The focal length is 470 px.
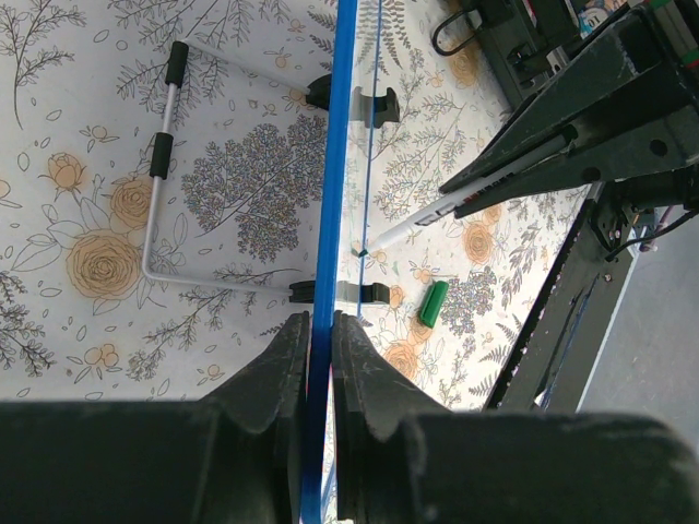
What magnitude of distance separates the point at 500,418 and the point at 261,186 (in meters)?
0.303

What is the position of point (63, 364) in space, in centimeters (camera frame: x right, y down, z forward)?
(-15.6, 5.6, 24.9)

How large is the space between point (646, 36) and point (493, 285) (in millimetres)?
312

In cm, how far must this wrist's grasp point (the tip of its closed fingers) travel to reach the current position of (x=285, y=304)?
18.6

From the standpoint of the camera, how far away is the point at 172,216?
28.6 centimetres

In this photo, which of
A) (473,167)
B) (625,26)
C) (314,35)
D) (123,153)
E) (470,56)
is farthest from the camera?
(470,56)

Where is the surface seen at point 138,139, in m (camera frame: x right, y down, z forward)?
(-0.127, -0.073, 0.276)

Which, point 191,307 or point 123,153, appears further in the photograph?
point 191,307

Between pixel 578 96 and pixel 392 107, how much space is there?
0.593ft

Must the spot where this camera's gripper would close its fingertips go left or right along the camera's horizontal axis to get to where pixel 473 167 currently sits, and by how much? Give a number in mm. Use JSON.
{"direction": "right", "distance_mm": 73}

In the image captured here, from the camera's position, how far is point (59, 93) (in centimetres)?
25.2

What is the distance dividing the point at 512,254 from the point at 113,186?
37.7 cm

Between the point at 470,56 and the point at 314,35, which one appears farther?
the point at 470,56

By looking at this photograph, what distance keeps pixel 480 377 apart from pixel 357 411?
405mm

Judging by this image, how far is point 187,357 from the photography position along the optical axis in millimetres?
288

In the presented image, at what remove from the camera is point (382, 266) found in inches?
15.15

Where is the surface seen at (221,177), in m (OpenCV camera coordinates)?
(-0.084, -0.055, 0.306)

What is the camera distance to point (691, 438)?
0.733 meters

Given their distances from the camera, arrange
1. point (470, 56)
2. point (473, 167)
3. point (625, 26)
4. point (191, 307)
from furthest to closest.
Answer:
1. point (470, 56)
2. point (191, 307)
3. point (473, 167)
4. point (625, 26)

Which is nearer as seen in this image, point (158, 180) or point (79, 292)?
point (79, 292)

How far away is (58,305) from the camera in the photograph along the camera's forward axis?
248mm

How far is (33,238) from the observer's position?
0.796 feet

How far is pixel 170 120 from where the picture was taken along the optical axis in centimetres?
28.6

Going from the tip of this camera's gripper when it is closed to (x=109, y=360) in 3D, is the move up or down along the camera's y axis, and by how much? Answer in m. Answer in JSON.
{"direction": "down", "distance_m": 0.036}

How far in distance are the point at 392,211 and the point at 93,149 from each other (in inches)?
8.85

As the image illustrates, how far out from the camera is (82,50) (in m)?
0.260

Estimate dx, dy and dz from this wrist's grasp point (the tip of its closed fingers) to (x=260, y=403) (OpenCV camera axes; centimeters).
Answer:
(-0.7, 0.3, -7.1)
